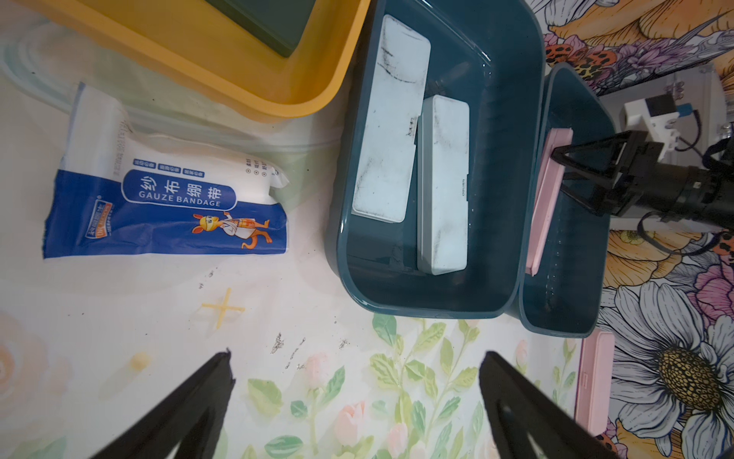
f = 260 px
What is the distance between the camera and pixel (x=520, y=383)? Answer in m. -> approximately 0.079 meters
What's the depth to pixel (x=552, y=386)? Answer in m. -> approximately 0.494 meters
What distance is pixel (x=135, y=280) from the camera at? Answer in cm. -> approximately 18.7 centimeters
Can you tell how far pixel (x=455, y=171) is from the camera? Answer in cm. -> approximately 30.8 centimeters
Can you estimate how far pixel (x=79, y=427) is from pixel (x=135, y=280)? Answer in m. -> approximately 0.094 meters
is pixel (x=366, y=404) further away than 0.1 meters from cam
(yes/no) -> yes
